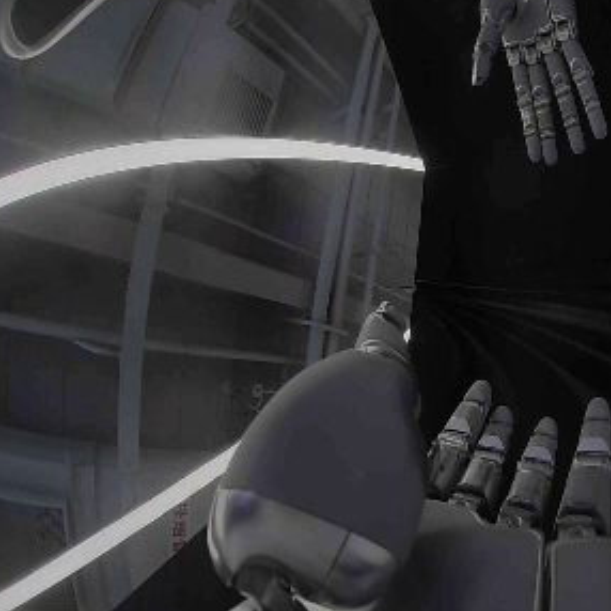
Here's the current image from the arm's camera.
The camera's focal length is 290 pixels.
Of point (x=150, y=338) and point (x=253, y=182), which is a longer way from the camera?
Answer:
point (x=253, y=182)
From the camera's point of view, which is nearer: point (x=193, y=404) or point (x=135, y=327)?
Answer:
point (x=135, y=327)
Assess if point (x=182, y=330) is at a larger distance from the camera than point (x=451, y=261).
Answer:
Yes
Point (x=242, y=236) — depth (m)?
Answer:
2.22
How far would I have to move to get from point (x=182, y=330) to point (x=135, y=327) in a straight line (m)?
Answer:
0.51
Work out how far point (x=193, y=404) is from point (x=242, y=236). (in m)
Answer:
1.06
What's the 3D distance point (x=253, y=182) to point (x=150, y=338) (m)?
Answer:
1.15
